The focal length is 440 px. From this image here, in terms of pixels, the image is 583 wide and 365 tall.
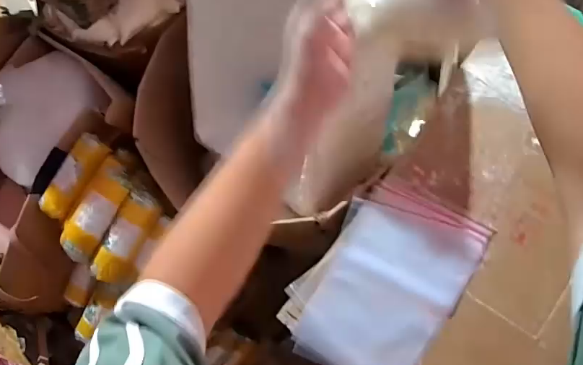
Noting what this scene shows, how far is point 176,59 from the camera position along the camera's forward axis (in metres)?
1.06

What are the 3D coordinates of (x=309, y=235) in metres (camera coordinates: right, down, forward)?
(0.051, 0.154, 1.271)

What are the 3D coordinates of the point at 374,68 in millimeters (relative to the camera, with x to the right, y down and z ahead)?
(172, -232, 879)

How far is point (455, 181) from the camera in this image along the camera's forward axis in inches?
32.89

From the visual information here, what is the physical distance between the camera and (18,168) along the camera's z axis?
1080mm

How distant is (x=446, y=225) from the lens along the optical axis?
82.0cm

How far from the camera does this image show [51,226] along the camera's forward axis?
109.7 centimetres

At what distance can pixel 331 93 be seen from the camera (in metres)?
0.43

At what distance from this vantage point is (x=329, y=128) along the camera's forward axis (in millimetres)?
883

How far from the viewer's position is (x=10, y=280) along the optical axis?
0.99 metres

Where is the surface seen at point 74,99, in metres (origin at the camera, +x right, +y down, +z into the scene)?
(-0.564, -0.198, 1.040)

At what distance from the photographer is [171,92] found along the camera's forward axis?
109.2 centimetres
